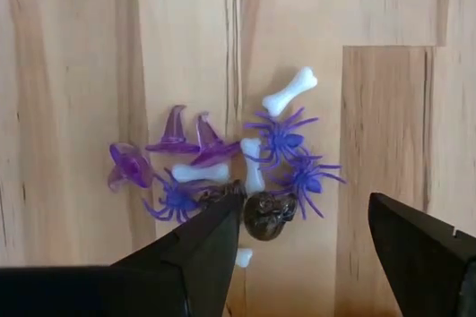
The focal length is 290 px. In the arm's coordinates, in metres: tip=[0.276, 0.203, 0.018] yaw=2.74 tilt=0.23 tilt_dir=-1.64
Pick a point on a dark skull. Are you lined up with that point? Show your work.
Dark skull: pixel (270, 215)
Spot straight below the gripper: (307, 188)
Error right in the image ~ -0.017 m
Error up in the image ~ -0.009 m
Image right, in the arm's axes = (cos(yaw), sin(yaw)) = (cos(2.74), sin(2.74)) = (-0.920, 0.391)
Image up, in the arm's axes = (-sin(yaw), cos(yaw)) = (-0.391, -0.920)
Move = error right * image right + error up * image up = -0.017 * (-0.920, 0.391) + (-0.009) * (-0.391, -0.920) = (0.019, 0.002) m
Target = tip + move = (0.276, 0.203) + (0.019, 0.002) = (0.295, 0.205) m
Distance to move = sqrt(0.019**2 + 0.002**2) = 0.019 m
Lined up (within 0.02 m)? 0.019 < 0.02, so yes
